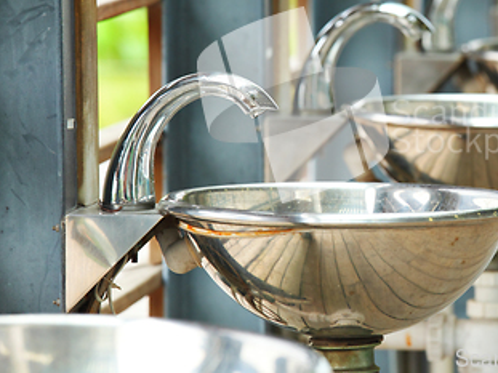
Q1. Give me the range from the camera to the sink rim at (337,221). (in m) Tell me briefly.
A1. Approximately 1.73 m.

Q2. Say how much deeper point (249,21) sits than the curved gooseneck tap at (152,125). (in m) Tell me briefly.
A2. Approximately 0.49 m.

Q3. What's the distance from my viewpoint to point (50,239)? (in m) Tell me briefly.
A3. Close to 1.84 m.

Q4. How far into the scene is point (321,247), counting from the camera? (in m) Answer in a sentence.
A4. It's about 1.74 m away.

